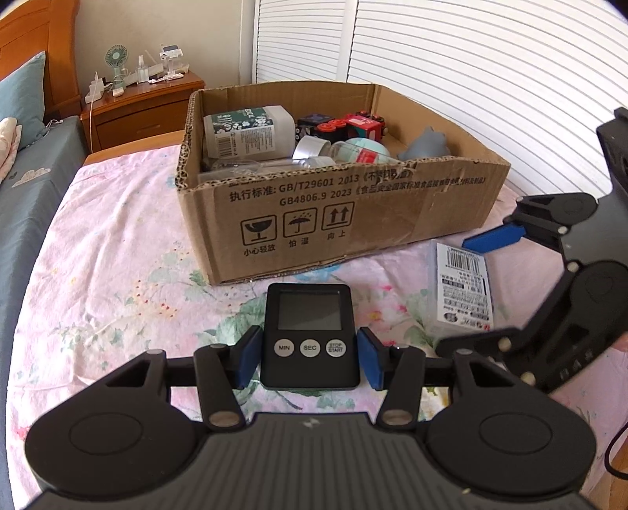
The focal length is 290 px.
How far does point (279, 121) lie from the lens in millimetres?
244

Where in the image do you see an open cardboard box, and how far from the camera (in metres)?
[342, 212], 0.171 metres

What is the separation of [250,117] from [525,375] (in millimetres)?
283

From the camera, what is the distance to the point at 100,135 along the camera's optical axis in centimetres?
75.1

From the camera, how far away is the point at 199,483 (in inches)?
1.52

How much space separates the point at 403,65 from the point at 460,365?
0.663 m

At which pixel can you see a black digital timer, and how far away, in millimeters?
[310, 334], 150 millimeters

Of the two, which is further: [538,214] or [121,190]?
[121,190]

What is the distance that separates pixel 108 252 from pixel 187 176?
12.3cm

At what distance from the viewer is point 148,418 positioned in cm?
5.3

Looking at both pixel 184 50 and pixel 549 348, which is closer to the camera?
pixel 549 348

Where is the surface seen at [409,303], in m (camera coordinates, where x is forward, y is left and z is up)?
(0.188, -0.067, -0.027)

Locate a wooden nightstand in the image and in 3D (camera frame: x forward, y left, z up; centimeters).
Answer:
(141, 106), at (77.5, 57.9, 53.9)

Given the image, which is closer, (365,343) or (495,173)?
(365,343)

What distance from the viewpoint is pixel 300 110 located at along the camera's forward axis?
1.128 ft

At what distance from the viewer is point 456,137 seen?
24.4 cm

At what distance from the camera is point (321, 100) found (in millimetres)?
343

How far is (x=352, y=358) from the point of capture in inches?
5.53

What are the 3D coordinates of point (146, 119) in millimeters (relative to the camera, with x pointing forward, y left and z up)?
(819, 576, 508)

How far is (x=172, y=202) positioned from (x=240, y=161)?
0.073 m
